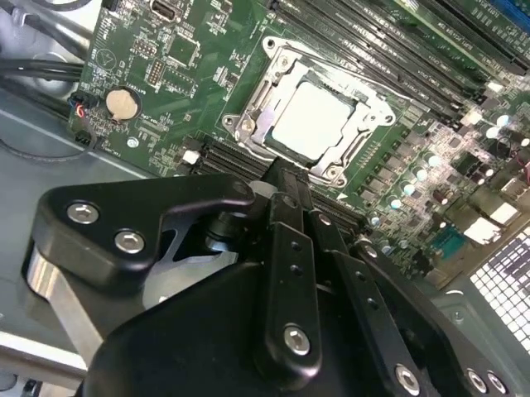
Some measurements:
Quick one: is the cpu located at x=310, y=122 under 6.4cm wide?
Yes.
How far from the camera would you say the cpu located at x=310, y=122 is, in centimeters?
It's about 21.9cm away.
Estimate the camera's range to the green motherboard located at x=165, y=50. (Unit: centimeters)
Somewhere near 20.4cm.
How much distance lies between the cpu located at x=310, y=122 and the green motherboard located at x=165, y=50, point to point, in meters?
0.103m or so.
